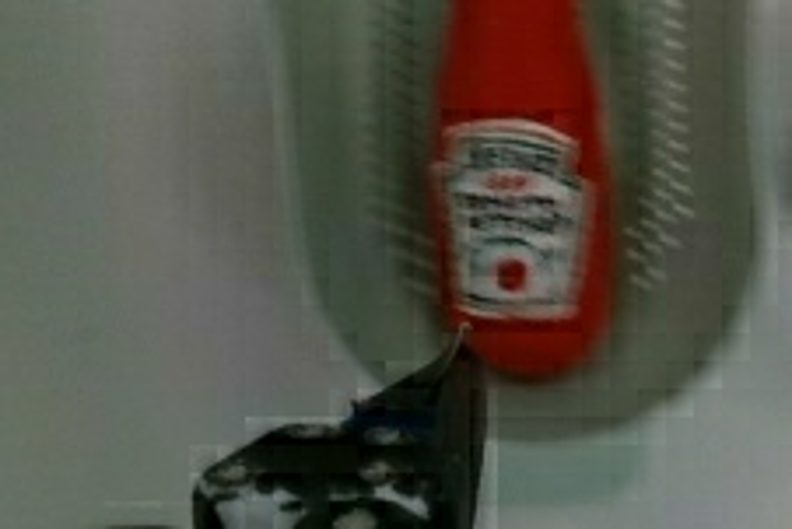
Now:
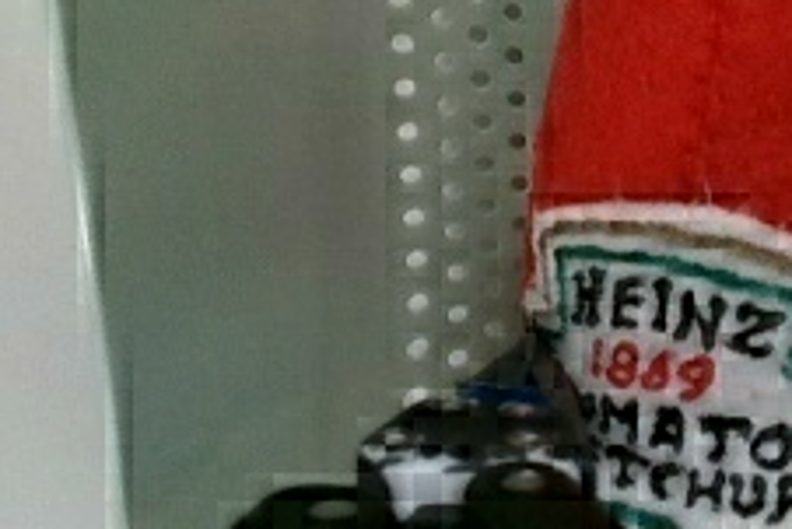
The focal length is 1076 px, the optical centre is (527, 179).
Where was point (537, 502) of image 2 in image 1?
on the gripper
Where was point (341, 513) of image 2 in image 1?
on the gripper
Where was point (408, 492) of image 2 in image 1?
moved
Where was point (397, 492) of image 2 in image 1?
on the gripper
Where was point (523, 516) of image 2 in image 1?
on the gripper
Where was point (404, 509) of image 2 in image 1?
on the gripper
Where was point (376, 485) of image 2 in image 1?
on the gripper
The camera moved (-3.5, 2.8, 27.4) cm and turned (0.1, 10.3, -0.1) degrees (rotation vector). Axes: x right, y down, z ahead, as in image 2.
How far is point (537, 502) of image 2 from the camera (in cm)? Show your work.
Same point in image 1: it moves with the camera, so can't triangulate
Depth by eye ≈ 10.6 cm
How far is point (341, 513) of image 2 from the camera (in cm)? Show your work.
Same point in image 1: it moves with the camera, so can't triangulate
Depth by eye ≈ 10.2 cm
